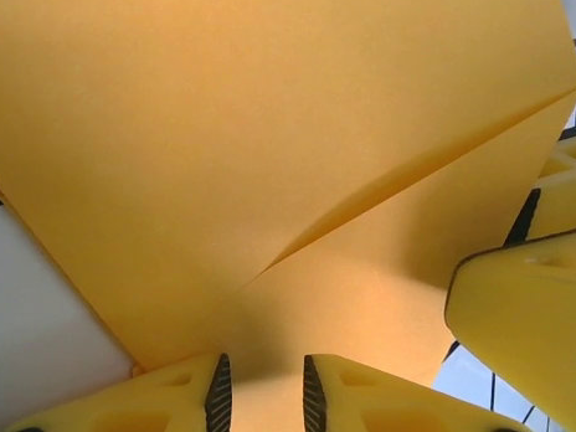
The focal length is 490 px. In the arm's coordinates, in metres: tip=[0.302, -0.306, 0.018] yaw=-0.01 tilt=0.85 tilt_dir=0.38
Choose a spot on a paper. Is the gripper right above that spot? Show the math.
Paper: pixel (237, 82)
Going straight down, the gripper lands at: (263, 373)
Gap right in the image ≈ -0.013 m
Gap up in the image ≈ 0.054 m
Image right, in the arm's axes = (cos(yaw), sin(yaw)) = (cos(-0.01), sin(-0.01)) = (1.000, -0.010)
Image up, in the arm's axes = (-sin(yaw), cos(yaw)) = (0.010, 1.000)
Move = gap right × image right + gap up × image up = -0.013 × (1.000, -0.010) + 0.054 × (0.010, 1.000) = (-0.012, 0.054) m
Target = tip + move = (0.302, -0.306) + (-0.012, 0.054) = (0.290, -0.252) m
Distance to move = √((-0.012)² + 0.054²) = 0.055 m
Lined up (within 0.02 m)? 0.055 ≥ 0.02, so no
